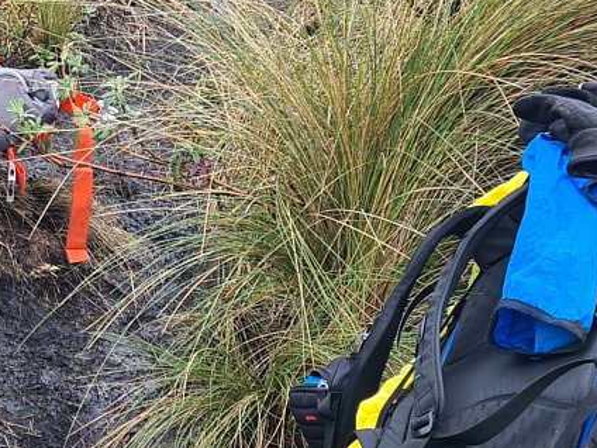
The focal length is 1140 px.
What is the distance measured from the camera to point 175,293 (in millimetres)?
3570

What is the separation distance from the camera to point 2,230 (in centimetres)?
391

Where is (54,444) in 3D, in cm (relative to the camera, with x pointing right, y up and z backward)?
(-74, -67, -346)

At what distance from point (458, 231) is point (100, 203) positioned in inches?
72.6

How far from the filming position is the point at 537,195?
98.4 inches

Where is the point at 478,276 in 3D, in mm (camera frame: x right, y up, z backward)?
(395, -116, -2674)

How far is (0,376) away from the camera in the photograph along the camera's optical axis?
3.60m

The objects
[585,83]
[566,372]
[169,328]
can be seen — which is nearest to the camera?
[566,372]

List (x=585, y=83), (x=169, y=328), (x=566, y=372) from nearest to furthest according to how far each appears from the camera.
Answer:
(x=566, y=372) < (x=585, y=83) < (x=169, y=328)

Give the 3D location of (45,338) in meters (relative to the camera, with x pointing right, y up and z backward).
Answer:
(-0.85, -0.39, -3.78)

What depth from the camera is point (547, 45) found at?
10.3 ft

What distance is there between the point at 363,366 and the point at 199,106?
116 cm

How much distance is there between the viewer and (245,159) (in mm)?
3278

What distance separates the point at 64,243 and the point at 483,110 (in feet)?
5.30

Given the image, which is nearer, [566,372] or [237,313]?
[566,372]

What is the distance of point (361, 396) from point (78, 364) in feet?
4.54

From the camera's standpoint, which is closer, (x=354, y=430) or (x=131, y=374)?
(x=354, y=430)

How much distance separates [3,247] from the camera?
12.7ft

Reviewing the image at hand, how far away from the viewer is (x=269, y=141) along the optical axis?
3.17m

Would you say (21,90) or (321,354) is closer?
(321,354)

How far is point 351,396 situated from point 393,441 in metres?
0.20

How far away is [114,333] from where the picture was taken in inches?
149

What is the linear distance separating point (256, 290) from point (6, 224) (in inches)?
47.9
